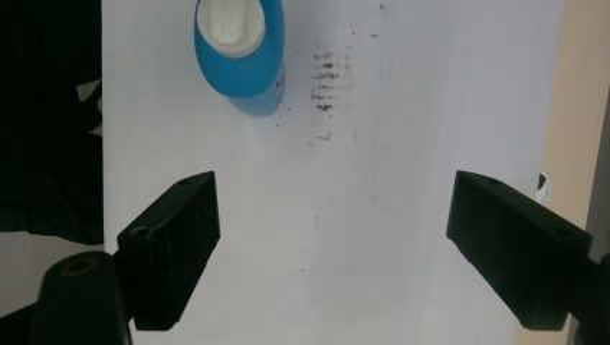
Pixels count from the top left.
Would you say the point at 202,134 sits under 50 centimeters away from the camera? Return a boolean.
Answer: true
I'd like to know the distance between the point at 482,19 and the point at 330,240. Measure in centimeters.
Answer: ~30.6 centimeters
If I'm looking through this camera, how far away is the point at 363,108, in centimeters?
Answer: ~35.2 centimeters
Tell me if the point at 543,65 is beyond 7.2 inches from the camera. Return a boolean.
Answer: true
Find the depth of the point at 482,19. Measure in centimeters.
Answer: ~35.0 centimeters
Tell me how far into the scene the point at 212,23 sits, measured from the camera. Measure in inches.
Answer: ~5.8 inches
